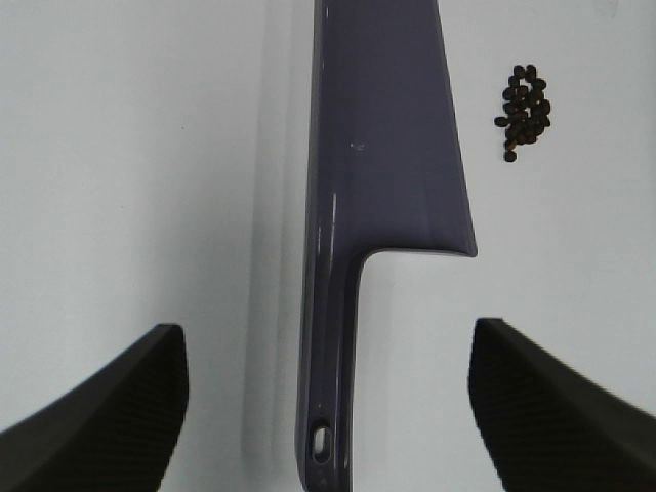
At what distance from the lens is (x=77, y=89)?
28.8 cm

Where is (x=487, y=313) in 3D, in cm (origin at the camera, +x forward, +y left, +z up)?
(34.6, -11.0, -6.1)

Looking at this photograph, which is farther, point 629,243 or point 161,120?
point 629,243

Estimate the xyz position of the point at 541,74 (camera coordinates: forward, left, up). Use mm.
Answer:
(368, -155, 108)

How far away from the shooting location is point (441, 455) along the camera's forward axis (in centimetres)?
32.9

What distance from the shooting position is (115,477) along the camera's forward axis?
0.079 metres

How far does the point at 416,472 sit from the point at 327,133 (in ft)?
0.732

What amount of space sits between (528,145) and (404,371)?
18.1cm

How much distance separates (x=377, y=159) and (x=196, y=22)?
0.461 feet

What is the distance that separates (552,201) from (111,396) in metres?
0.347

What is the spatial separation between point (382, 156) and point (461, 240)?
7.9 cm

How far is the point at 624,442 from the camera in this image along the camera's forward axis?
0.234ft

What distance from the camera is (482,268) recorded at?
0.347 m

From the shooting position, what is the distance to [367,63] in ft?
1.104

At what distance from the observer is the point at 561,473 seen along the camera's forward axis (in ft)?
0.277

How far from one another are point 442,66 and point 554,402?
301mm

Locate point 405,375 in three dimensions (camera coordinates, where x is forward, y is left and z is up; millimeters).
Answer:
(327, -51, -98)

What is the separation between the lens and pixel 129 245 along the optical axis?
0.944 ft

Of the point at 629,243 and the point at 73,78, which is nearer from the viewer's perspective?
the point at 73,78

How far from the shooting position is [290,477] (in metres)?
0.302
